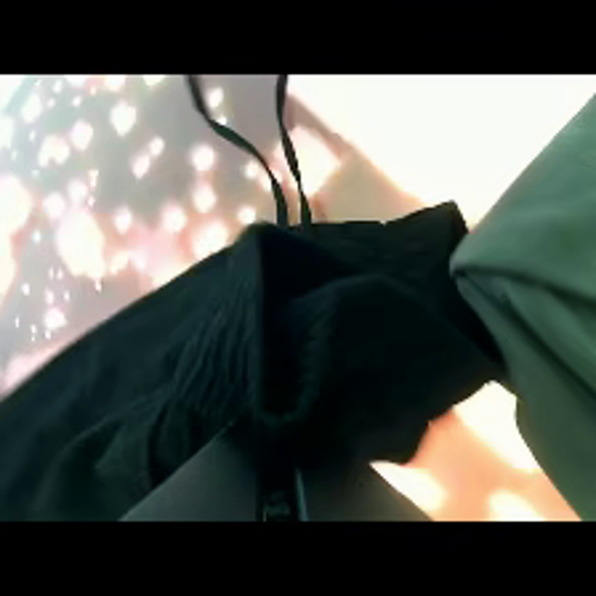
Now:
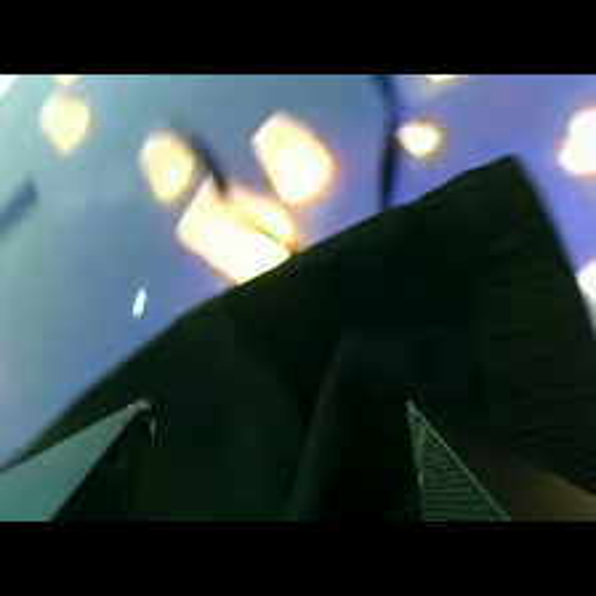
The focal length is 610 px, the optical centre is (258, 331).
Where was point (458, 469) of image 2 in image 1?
on the gripper
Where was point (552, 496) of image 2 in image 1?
on the gripper
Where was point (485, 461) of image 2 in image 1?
on the gripper
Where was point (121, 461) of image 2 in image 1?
on the gripper
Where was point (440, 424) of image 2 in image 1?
on the gripper
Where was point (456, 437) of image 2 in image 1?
on the gripper
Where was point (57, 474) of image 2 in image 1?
on the gripper
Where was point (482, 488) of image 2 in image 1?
on the gripper
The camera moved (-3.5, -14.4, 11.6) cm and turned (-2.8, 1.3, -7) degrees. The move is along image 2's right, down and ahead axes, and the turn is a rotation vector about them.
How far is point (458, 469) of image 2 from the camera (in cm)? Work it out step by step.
In image 1: it moves with the camera, so can't triangulate
Depth ≈ 15.4 cm
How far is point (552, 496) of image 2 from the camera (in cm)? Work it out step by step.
In image 1: it moves with the camera, so can't triangulate
Depth ≈ 13.3 cm
